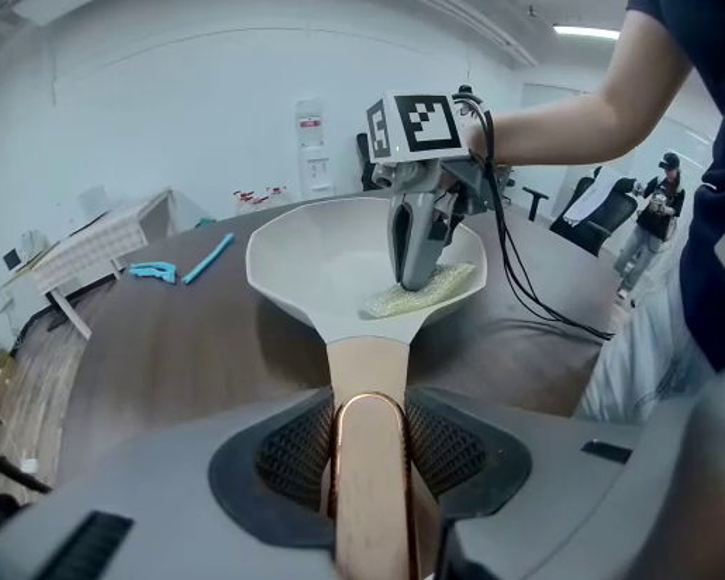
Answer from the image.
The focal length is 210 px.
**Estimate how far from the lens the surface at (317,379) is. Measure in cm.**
Around 20.8 cm.

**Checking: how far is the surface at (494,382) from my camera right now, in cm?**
Around 19.7 cm.

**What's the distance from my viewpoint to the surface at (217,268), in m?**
Around 0.369 m.

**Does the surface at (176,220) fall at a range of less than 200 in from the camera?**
Yep.

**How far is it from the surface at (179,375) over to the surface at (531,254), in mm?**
Around 670 mm.

